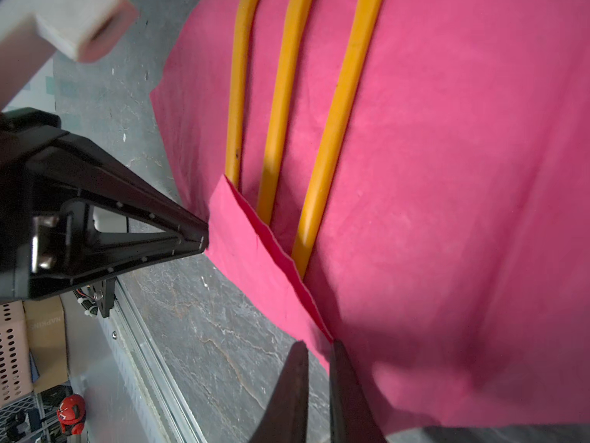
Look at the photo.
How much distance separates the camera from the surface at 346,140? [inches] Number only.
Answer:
3.5
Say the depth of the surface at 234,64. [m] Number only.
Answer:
0.116
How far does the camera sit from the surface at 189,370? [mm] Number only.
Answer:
215
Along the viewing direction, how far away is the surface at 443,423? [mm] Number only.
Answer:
78
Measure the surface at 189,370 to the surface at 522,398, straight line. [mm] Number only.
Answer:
217
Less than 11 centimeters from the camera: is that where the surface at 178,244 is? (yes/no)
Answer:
No
